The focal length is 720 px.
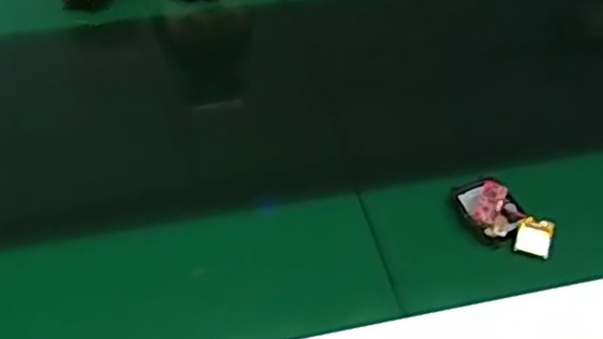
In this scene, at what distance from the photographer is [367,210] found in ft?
1.57

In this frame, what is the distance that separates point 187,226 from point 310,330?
0.10 metres

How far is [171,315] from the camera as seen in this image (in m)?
0.42

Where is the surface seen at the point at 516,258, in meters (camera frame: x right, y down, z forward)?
(0.132, 0.055, 0.457)

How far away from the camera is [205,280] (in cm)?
42.5

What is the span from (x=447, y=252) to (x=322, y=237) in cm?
7.8

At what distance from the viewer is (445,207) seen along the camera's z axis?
1.578 feet

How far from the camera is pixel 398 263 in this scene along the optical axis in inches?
17.94

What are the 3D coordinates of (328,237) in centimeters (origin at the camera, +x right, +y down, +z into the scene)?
(1.7, 4.3, 45.8)

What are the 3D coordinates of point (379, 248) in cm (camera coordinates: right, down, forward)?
(4.9, 4.9, 46.2)

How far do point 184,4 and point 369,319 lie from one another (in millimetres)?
329

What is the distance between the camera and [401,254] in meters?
0.46

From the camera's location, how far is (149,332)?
0.41 metres

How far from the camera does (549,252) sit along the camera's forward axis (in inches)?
18.04

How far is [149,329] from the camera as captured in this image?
0.41 metres
